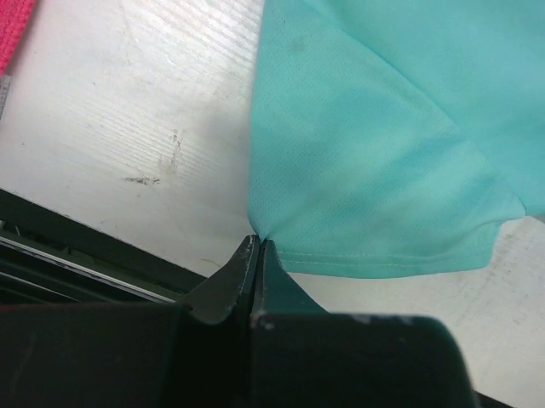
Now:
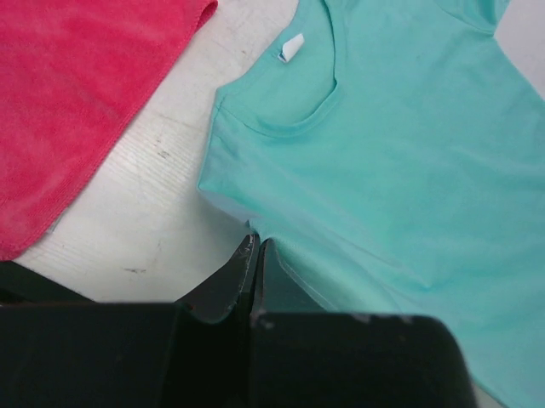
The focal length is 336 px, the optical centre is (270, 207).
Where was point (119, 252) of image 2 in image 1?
[113, 151]
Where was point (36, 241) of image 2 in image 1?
out of view
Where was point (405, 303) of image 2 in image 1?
out of view
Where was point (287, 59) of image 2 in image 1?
out of view
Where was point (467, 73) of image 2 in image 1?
out of view
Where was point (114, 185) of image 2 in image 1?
[80, 29]
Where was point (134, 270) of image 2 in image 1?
[141, 180]
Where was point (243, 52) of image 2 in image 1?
out of view
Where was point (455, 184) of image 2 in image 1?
out of view
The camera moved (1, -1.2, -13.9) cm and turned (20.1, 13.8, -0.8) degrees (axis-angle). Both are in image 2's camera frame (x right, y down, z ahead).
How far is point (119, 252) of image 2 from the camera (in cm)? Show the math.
Same point in image 1: (113, 151)
Lens distortion: small
Without the rotation = (113, 151) rotated by (-20.1, -13.8, 0.8) degrees = (-1, 268)
Parallax in x = -1 - 119 = -120 px
Pixels from centre = -1 - 270 = -271 px
Depth = (focal length × move right - pixels from centre × move ahead) / parallax = (336 × 1 - (-271) × (-13.9)) / (-120) = (336 - 3766.9) / (-120) = -3430.9 / (-120) = 28.6 cm
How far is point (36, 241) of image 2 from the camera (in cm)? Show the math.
Same point in image 1: out of view, so can't triangulate
Depth ≈ 26.6 cm
